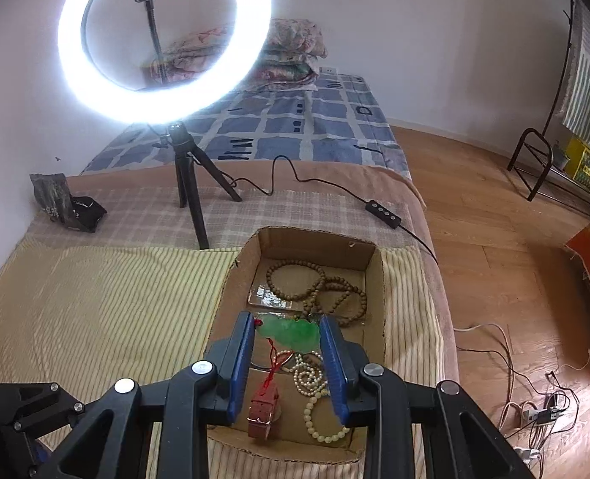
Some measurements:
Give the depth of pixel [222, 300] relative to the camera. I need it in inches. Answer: 10.8 inches
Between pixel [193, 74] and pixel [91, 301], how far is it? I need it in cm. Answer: 99.7 centimeters
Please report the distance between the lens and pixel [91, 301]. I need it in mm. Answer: 323 millimeters
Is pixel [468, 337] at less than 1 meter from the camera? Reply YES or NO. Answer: YES
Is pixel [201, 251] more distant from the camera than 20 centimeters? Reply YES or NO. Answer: YES
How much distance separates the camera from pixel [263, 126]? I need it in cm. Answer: 73.1 centimeters
